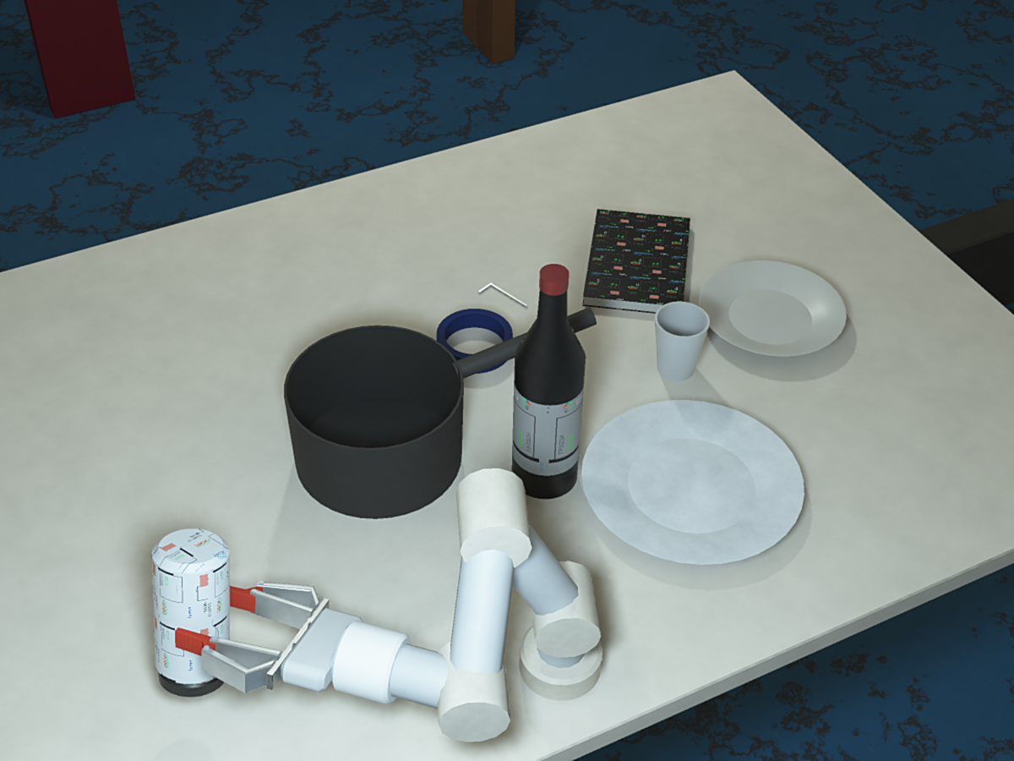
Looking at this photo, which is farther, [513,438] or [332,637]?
[513,438]

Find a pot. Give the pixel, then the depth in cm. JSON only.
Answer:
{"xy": [384, 409], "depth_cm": 172.8}

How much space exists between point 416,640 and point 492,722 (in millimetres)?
234

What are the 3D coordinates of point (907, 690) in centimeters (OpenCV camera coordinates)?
(61.1, 47.3, 219.5)

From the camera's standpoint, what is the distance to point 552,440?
1568 millimetres

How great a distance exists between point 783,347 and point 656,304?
171mm

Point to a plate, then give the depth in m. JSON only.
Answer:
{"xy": [772, 308], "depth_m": 1.874}

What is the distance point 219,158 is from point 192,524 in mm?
1725

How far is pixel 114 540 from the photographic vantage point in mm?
1581

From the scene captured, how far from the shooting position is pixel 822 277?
6.320 ft

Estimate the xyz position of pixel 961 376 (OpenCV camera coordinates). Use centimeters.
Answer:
(56.6, -0.5, 179.1)

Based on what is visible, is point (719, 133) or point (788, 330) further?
point (719, 133)

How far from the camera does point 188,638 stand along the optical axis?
4.321ft

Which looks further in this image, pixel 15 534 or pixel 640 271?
pixel 640 271

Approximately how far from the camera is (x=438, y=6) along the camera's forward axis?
366.5 centimetres

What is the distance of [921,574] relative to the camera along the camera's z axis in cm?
156.3

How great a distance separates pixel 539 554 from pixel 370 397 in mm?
486

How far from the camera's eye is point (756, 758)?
2105 millimetres

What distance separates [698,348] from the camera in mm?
1742
